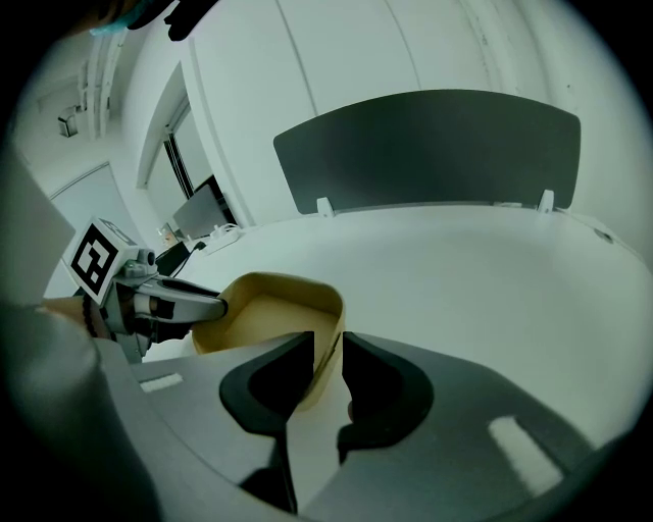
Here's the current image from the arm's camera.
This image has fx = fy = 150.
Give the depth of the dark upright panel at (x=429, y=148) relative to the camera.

It's roughly 0.239 m from the lens.

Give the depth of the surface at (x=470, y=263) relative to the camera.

It's roughly 0.165 m from the lens.

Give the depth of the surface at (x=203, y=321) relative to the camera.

It's roughly 0.143 m from the lens.

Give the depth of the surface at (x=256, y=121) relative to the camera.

It's roughly 0.415 m from the lens.

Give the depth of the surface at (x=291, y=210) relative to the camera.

It's roughly 0.593 m from the lens.

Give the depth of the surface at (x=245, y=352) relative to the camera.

It's roughly 0.068 m from the lens.

